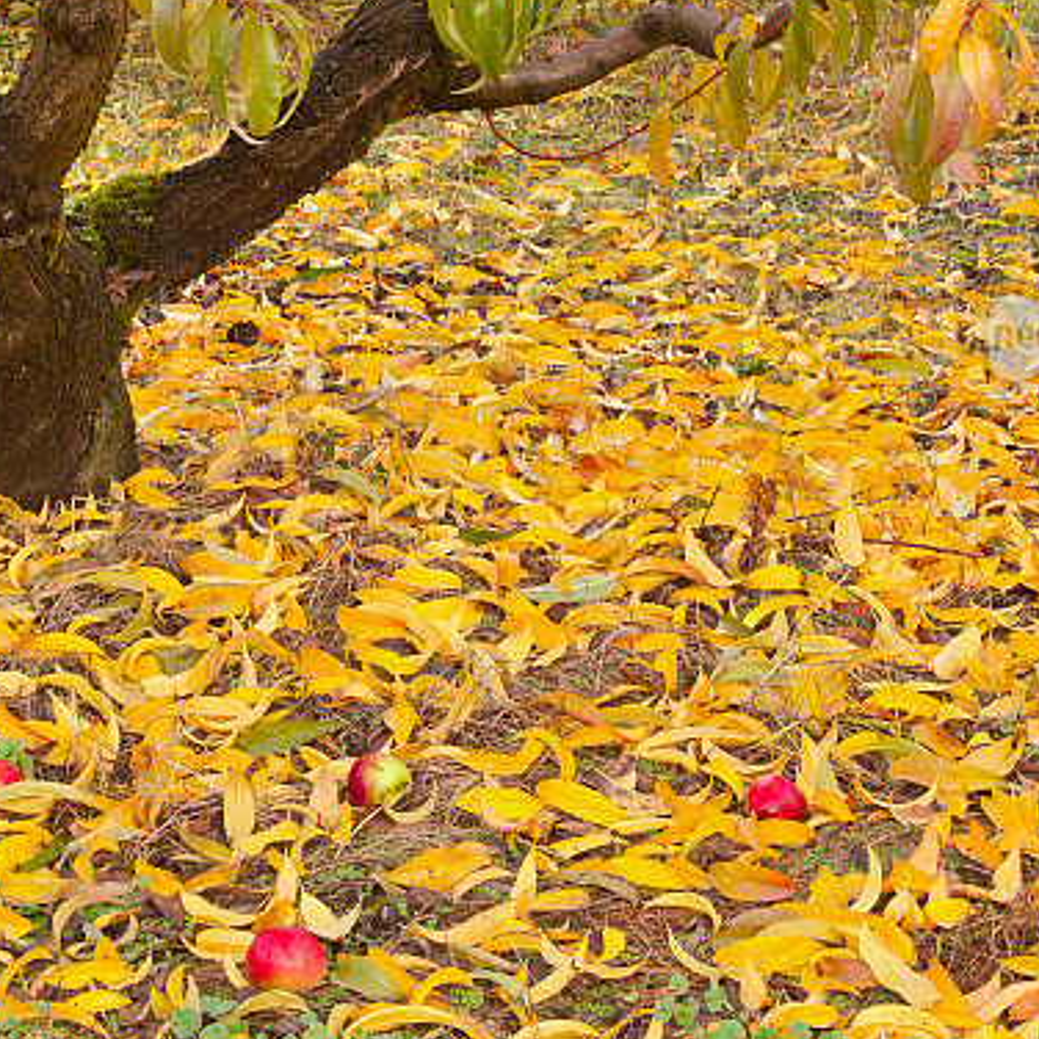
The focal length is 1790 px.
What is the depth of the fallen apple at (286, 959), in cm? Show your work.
Edges: (245, 959), (328, 959)
Real span: about 8.5 cm
Apparent span = 328 - 245 = 83 px
Depth = focal length * real span / apparent span = 1790 * 8.5 / 83 = 183.3 cm
